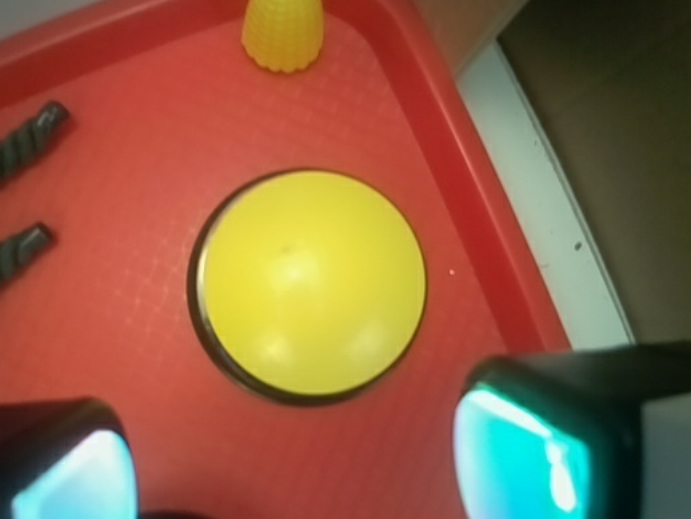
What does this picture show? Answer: A round, domed yellow object with a dark rim sits on a red tray, with a few other items and parts of a gripper around the edges.
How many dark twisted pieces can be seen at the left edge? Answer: There are two dark twisted pieces at the left edge.
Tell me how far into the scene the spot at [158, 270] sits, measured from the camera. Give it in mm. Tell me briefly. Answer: Approximately 162 millimeters.
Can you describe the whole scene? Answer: A red tray with a raised rim holds a smooth yellow dome with a dark edge, a ridged yellow object at the top, and dark twisted pieces at the left. Two dark gripper fingers with glowing bluish-green pads come in at the bottom corners. Beyond the tray on the right are a pale strip and a dark brownish surface.
